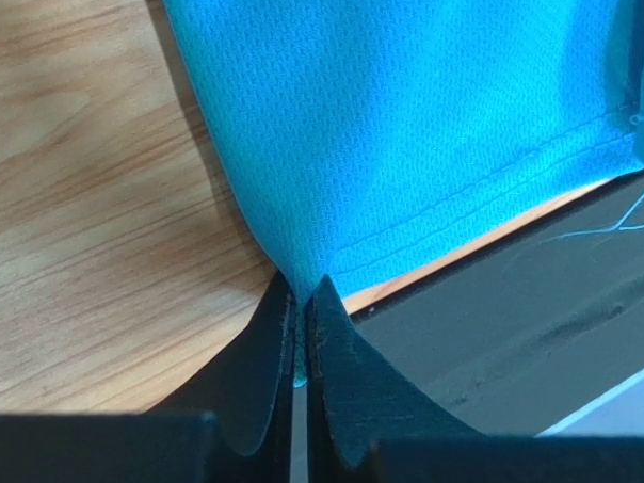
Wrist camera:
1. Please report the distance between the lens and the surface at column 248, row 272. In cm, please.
14 cm
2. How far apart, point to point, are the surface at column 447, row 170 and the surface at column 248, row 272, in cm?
5 cm
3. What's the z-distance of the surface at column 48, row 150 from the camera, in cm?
11 cm
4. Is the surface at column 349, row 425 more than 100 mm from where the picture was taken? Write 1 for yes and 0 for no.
0
